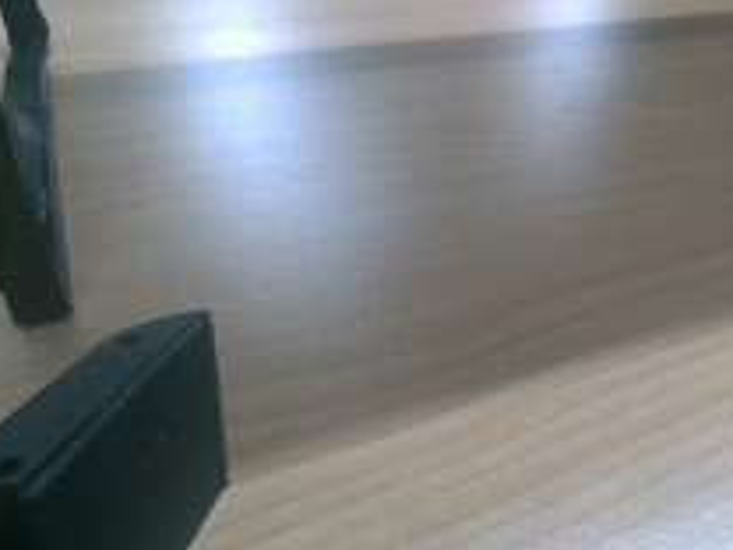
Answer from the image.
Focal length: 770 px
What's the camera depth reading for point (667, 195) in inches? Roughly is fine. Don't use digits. eleven inches
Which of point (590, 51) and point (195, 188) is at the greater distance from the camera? point (590, 51)
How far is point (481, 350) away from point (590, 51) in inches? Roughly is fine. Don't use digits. ten inches
